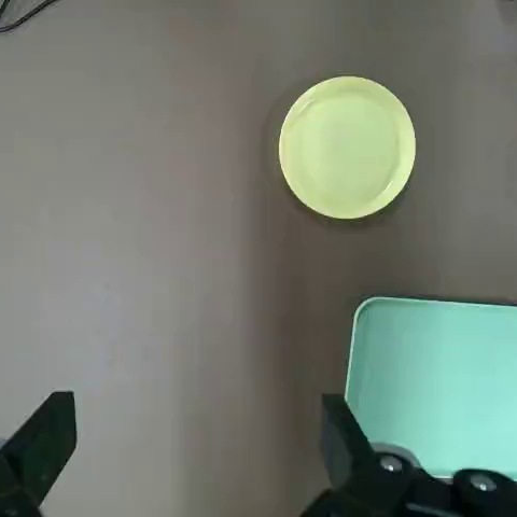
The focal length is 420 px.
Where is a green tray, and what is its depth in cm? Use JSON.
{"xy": [456, 382], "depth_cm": 61.3}
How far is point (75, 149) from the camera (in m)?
0.554
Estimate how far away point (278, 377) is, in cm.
59.9
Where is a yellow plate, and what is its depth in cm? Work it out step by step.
Pixel: (346, 144)
Opposite edges: (347, 77), (347, 218)
Span in pixels = 218 - 77 = 141 px
Real span: about 18.5 cm
Distance = focal length * real span / span in pixels = 420 * 18.5 / 141 = 55.1 cm
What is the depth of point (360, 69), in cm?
56.4
